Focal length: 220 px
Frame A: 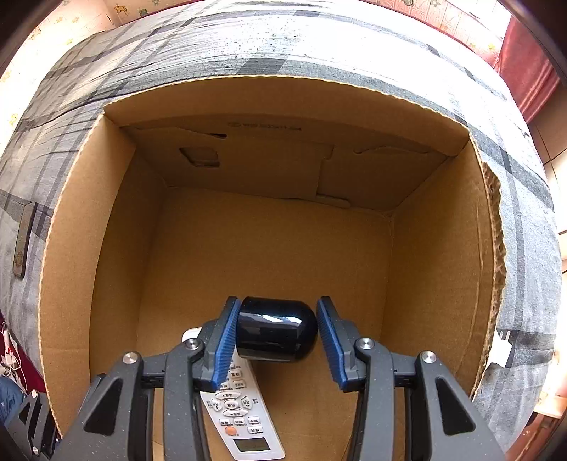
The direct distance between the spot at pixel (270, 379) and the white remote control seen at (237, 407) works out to 4 cm.
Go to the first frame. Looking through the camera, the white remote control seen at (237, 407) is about 13 cm away.
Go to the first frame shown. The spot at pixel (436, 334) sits 8 cm from the camera.
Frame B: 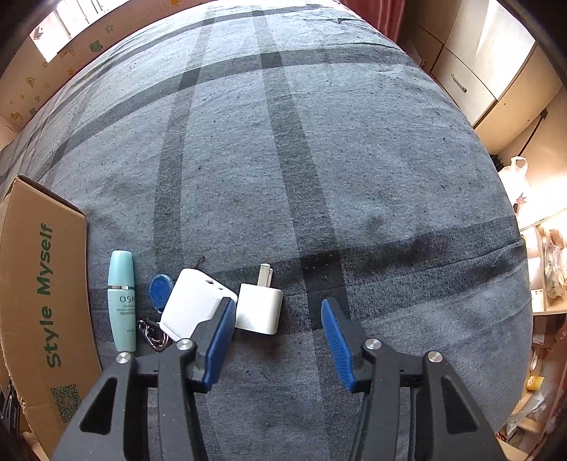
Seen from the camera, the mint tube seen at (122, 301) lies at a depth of 14 cm.
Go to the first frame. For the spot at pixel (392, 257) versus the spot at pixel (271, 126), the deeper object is the spot at pixel (392, 257).
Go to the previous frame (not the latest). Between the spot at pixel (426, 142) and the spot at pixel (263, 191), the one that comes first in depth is the spot at pixel (426, 142).
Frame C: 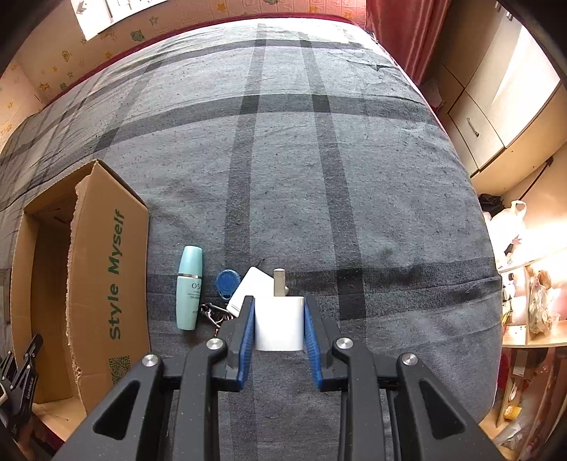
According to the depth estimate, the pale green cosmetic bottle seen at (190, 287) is 20 cm from the camera.
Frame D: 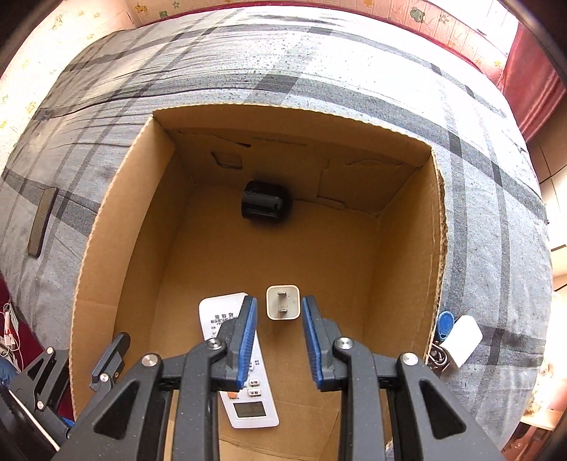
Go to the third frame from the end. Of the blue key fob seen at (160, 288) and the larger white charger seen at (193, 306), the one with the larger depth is the blue key fob.
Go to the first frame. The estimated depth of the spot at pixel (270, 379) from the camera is 15 cm.
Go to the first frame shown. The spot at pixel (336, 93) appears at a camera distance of 7 cm.
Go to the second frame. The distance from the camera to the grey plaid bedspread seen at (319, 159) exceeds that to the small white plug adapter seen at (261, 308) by 4 cm.
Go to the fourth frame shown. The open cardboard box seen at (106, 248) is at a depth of 12 cm.
